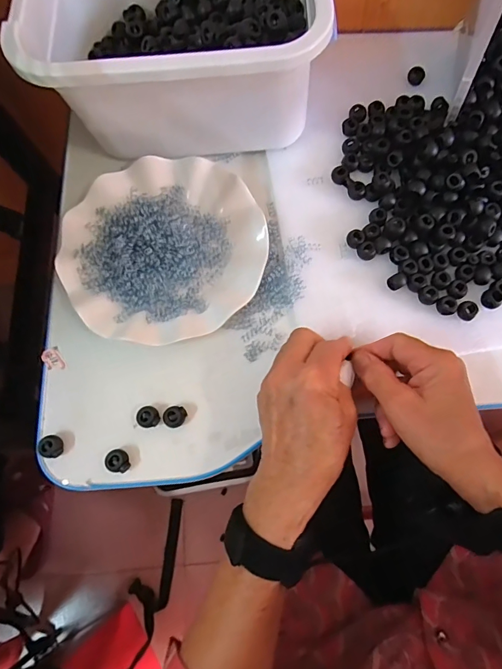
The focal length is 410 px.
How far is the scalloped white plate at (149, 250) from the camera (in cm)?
37.7
